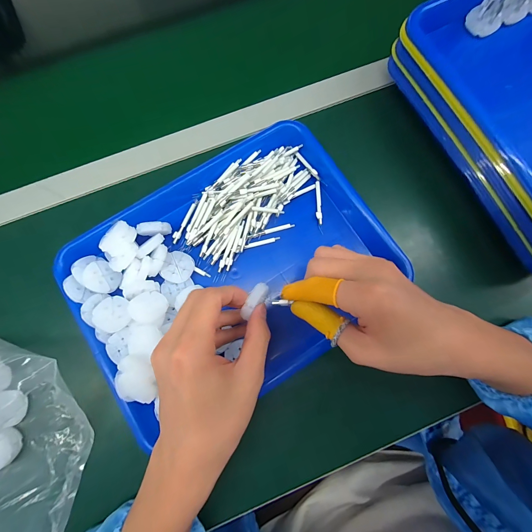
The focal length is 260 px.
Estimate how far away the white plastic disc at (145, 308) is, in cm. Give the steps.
Edge pixels: (127, 308), (168, 307)
True size ≈ 4.0 cm
Size in pixels = √((168 − 127)² + (308 − 307)²) = 41 px
Depth = focal length × true size / size in pixels = 260 × 4.0 / 41 = 25.4 cm
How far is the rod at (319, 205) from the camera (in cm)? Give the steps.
Edge pixels: (318, 180), (319, 224)
True size ≈ 5.3 cm
Size in pixels = √((319 − 318)² + (224 − 180)²) = 44 px
Depth = focal length × true size / size in pixels = 260 × 5.3 / 44 = 31.3 cm
